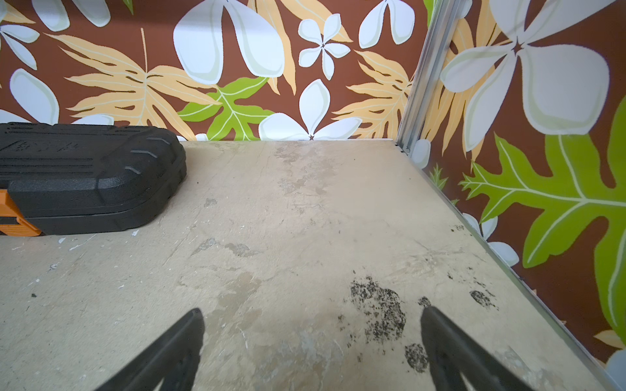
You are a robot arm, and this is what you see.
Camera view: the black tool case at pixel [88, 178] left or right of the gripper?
Left.
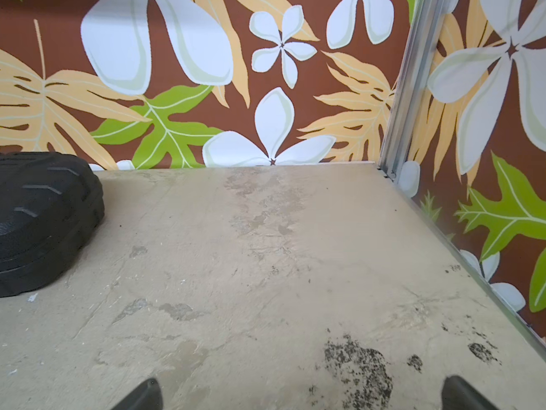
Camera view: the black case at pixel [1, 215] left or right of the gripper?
Left.
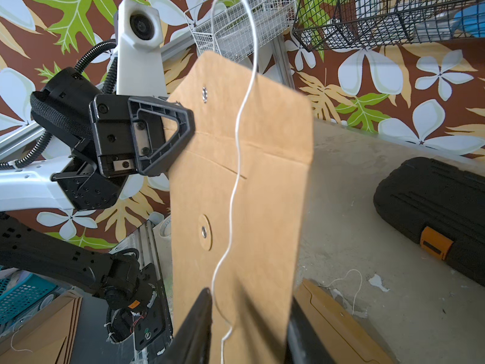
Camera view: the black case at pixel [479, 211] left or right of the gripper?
Right.
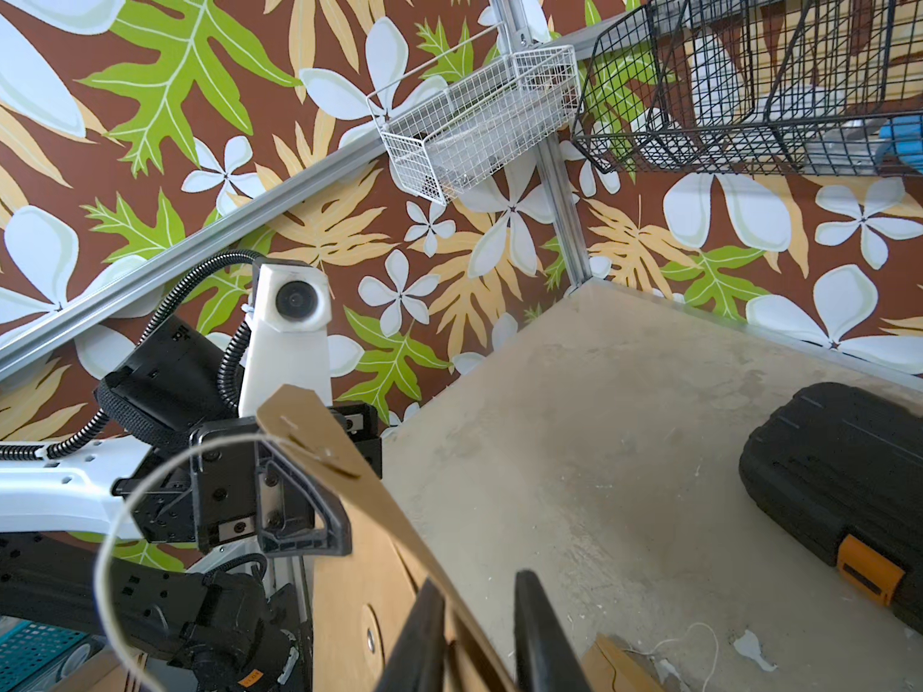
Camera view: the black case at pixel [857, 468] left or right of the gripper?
Right.
